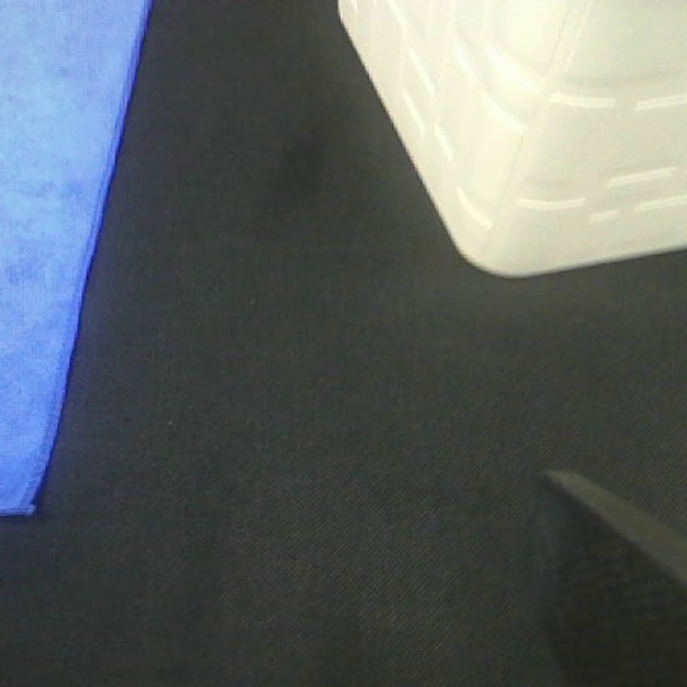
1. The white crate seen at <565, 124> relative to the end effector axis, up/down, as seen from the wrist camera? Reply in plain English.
About 41 millimetres up.
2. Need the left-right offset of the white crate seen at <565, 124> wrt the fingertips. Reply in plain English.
Best guess: 140 millimetres right.
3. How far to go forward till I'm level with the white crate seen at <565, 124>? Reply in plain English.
231 millimetres along the approach axis.
